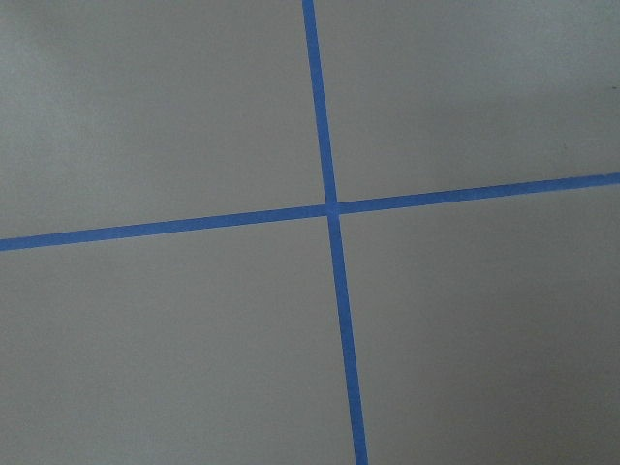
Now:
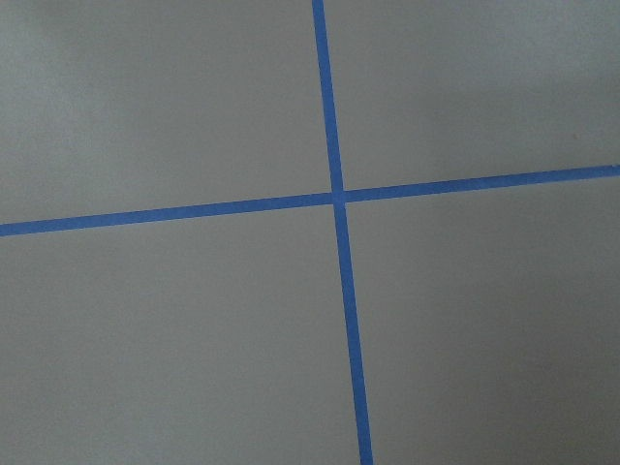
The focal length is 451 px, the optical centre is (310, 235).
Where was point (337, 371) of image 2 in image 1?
[333, 381]
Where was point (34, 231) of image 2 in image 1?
[31, 245]
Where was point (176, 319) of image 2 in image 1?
[173, 331]
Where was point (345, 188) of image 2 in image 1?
[339, 200]
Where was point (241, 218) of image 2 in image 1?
[236, 231]
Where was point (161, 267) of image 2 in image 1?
[157, 281]
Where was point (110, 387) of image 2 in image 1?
[109, 400]
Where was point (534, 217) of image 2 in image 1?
[525, 227]
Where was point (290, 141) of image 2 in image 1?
[284, 154]
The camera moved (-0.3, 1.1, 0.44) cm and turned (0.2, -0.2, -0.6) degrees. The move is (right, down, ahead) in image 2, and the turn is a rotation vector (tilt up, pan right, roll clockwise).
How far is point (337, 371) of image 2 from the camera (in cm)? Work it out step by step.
Same point in image 1: (333, 381)
Lens distortion: small
Corrected for the turn = (333, 381) rotated by (-0.2, 0.2, 0.6) degrees = (333, 383)
Shift in y = 383 − 371 = 12 px
Pixels from centre = 383 − 235 = 148 px
Depth = (focal length × move down − pixels from centre × move ahead) / shift = (451 × 1.1 − 148 × 0.44) / 12 = (496.1 − 65.12) / 12 = 430.98 / 12 = 35.9 cm
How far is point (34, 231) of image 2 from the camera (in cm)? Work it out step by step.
Same point in image 1: (31, 245)
Lens distortion: small
Corrected for the turn = (31, 245) rotated by (-0.2, 0.2, 0.6) degrees = (33, 244)
Shift in y = 244 − 231 = 13 px
Pixels from centre = 244 − 235 = 9 px
Depth = (focal length × move down − pixels from centre × move ahead) / shift = (451 × 1.1 − 9 × 0.44) / 13 = (496.1 − 3.96) / 13 = 492.14 / 13 = 37.9 cm
